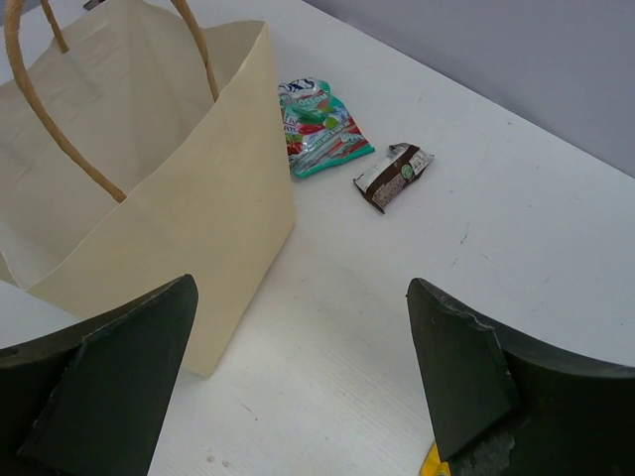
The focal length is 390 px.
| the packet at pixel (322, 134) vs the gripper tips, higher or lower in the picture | higher |
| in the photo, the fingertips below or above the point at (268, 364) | above |
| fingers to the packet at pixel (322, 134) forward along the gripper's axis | 14.1 in |
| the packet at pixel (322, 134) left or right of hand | right |
